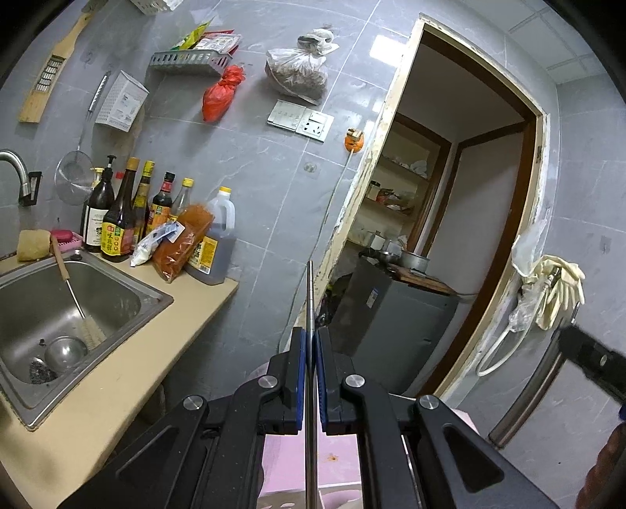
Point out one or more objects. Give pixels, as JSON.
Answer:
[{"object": "thin metal utensil handle", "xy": [310, 298]}]

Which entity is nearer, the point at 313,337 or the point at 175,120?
the point at 313,337

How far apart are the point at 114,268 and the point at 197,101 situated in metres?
0.542

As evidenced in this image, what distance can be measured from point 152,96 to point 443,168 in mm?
2082

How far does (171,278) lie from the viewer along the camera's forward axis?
51.7 centimetres

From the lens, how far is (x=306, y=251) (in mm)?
679

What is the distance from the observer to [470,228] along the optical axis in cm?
126.4

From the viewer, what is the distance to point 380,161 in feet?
6.030

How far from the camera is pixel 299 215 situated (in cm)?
65.0

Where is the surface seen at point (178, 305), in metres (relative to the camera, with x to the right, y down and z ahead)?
(-0.274, 0.069, 0.450)

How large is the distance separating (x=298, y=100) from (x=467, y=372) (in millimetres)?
1174

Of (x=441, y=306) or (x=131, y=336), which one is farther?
(x=441, y=306)

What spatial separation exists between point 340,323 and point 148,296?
1.238 metres

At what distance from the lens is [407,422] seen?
64mm

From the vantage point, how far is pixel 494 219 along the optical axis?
3.411ft

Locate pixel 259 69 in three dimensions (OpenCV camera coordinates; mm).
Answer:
(-150, -611, 522)

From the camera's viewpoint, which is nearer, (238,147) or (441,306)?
(238,147)

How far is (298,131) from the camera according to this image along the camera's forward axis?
578 mm
